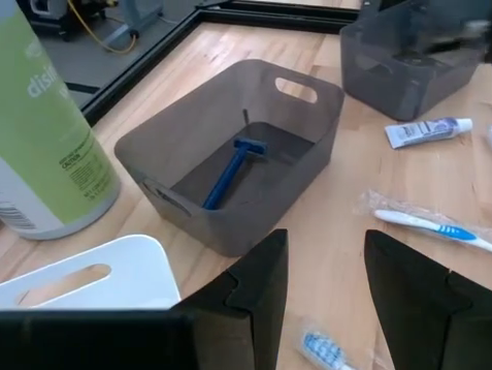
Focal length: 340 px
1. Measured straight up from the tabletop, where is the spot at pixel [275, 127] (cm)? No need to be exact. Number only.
0
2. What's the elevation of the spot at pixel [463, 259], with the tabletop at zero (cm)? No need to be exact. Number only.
0
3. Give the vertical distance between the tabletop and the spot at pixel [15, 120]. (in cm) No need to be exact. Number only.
13
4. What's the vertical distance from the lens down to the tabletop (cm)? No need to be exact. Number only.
27
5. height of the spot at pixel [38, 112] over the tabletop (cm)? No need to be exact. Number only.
12
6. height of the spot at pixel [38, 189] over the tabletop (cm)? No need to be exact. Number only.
6
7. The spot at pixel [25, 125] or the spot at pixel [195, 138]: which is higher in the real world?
spot at pixel [25, 125]
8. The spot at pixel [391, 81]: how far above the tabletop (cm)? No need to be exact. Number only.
5
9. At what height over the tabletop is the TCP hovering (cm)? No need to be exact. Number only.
17
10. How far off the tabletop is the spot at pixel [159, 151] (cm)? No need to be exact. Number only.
5
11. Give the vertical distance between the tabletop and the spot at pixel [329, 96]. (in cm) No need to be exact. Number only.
7
